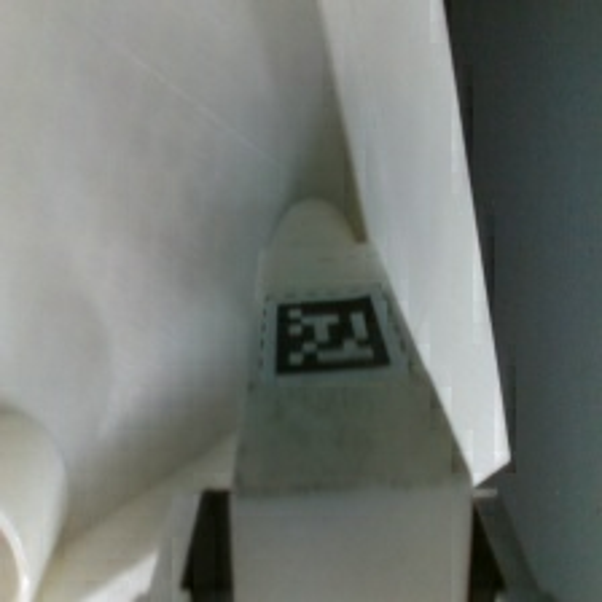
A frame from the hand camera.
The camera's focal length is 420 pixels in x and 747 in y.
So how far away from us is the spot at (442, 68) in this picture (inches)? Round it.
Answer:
4 inches.
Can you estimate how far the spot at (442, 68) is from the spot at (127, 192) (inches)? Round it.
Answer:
4 inches.
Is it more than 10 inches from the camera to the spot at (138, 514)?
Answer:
Nope.
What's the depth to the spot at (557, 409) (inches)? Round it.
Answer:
6 inches.
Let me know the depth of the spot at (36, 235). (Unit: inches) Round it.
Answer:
5 inches.
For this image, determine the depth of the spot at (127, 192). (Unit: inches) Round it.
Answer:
5 inches.
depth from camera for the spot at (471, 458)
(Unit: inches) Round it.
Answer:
5 inches.
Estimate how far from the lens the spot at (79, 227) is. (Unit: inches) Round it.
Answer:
5 inches.
